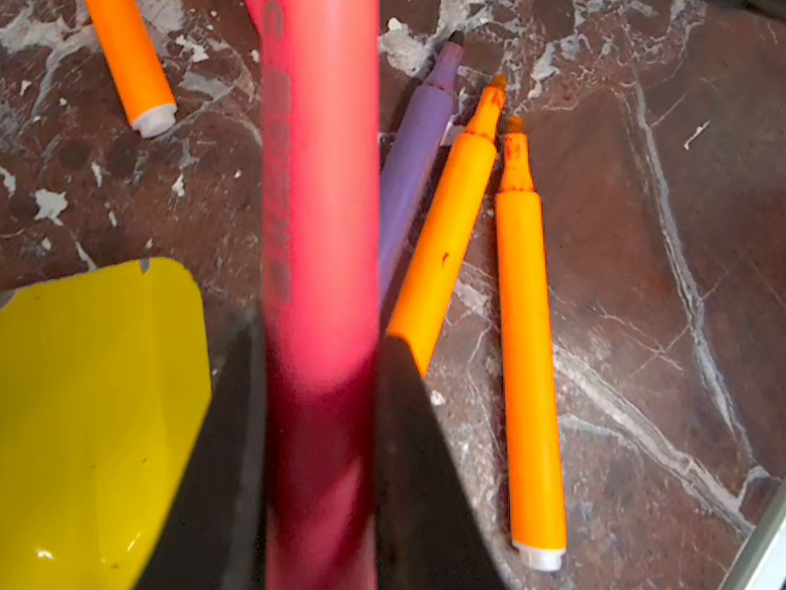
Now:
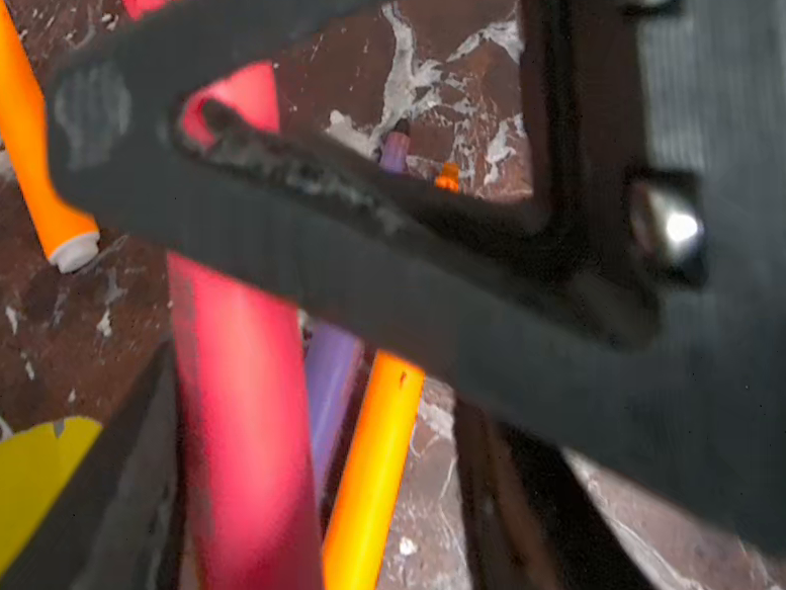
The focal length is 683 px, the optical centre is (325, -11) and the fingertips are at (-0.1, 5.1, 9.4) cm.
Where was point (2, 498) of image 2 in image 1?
[94, 318]
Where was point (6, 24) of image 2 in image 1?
out of view
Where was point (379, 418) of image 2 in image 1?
[422, 287]
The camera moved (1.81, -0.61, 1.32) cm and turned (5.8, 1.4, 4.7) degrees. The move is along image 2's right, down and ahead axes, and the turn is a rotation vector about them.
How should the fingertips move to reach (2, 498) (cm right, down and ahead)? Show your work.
In image 1: (94, 318)
Lens distortion: small
With the camera's turn undone = (94, 318) rotated by (-5.8, -1.4, -4.7) degrees = (94, 431)
Shift in x = 94 - 2 = 92 px
Pixels from centre = 94 - 325 = -231 px
Depth = (focal length * move right - pixels from centre * move ahead) / shift = (683 * 1.81 - (-231) * 1.32) / 92 = (1236.23 - (-304.92)) / 92 = 1541.15 / 92 = 16.8 cm
Right of the camera: about -7.9 cm
Down from the camera: about 11.7 cm
Offset = (right, down, depth) - fingertips = (-7.9, 11.7, 16.8) - (-0.1, 5.1, 9.4) = (-7.8, 6.6, 7.4) cm
Between the fingers? no
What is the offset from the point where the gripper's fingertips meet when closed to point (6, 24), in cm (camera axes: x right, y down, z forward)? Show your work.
In image 1: out of view, so can't triangulate
Estimated depth: about 23.5 cm
Right of the camera = (x - centre x) * depth / focal length = (6 - 325) * 23.5 / 683 = -11.0 cm
Down from the camera = (y - centre y) * depth / focal length = (24 - (-11)) * 23.5 / 683 = 1.2 cm
Offset = (right, down, depth) - fingertips = (-11.0, 1.2, 23.5) - (-0.1, 5.1, 9.4) = (-10.9, -3.9, 14.1) cm
Between the fingers? no
